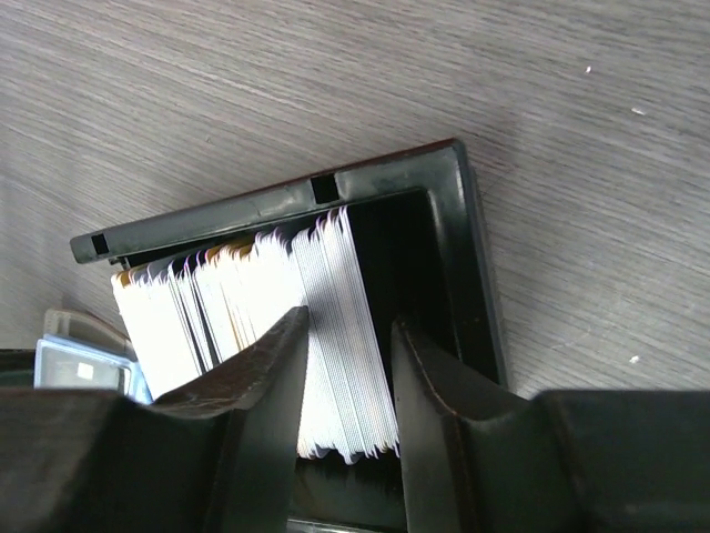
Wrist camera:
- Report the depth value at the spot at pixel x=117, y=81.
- about 22.3 cm
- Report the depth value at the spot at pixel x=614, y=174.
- about 15.1 cm
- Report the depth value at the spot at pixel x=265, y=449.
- about 8.3 cm
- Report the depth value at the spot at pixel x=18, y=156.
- about 26.9 cm
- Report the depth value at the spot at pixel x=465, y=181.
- about 11.4 cm
